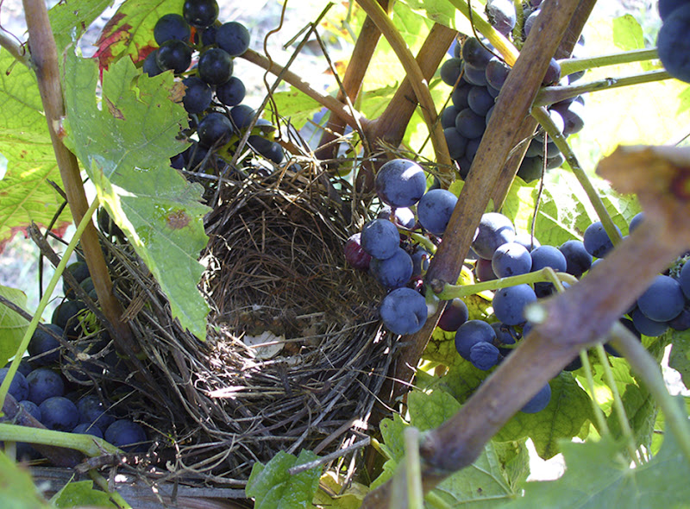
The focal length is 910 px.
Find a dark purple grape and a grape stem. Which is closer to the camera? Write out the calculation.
Dark purple grape: at (400, 183), depth ≈ 29.4 cm
Grape stem: at (578, 172), depth ≈ 25.7 cm
Depths: 25.7 < 29.4
Closer to the camera: grape stem
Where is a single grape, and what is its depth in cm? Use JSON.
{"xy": [404, 311], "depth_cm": 28.1}
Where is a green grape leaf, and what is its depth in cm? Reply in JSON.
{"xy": [142, 173], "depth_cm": 27.8}
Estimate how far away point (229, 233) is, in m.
0.38
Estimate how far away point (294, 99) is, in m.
0.39
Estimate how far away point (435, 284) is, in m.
0.28
